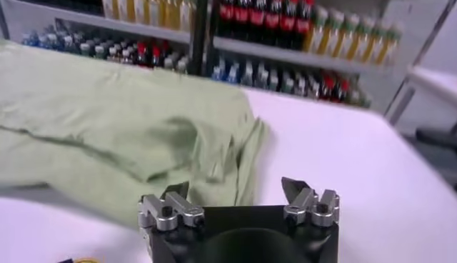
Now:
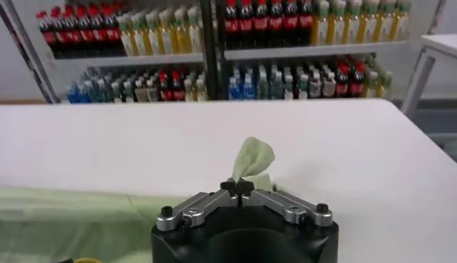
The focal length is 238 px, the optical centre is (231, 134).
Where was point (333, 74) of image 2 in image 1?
[317, 86]
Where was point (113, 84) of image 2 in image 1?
[82, 45]
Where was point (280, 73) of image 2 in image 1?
[266, 74]
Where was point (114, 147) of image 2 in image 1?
[57, 102]
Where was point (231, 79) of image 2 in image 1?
[215, 69]
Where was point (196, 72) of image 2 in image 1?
[179, 53]
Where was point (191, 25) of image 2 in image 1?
[184, 1]
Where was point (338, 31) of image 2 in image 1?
[331, 45]
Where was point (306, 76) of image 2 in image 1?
[291, 83]
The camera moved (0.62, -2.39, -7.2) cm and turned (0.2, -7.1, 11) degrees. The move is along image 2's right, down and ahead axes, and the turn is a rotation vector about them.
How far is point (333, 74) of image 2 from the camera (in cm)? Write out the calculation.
Same point in image 1: (317, 86)
Lens distortion: small
Corrected for the turn = (317, 86) rotated by (-0.2, 7.1, -11) degrees = (340, 65)
Shift in y = 65 - 74 = -9 px, too small to triangulate
Depth ~ 122.7 cm
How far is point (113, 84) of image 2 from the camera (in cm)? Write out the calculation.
Same point in image 1: (82, 45)
Lens distortion: small
Corrected for the turn = (82, 45) rotated by (-0.2, 7.1, -11) degrees = (108, 77)
Shift in y = 77 - 84 = -7 px, too small to triangulate
Depth ~ 136.3 cm
